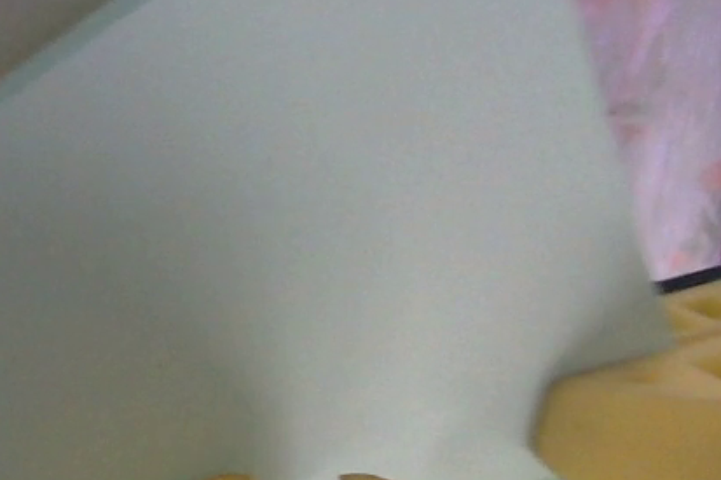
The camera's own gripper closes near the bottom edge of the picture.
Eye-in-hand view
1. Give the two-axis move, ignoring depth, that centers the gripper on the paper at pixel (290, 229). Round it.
I'd say 0 cm left and 3 cm up.
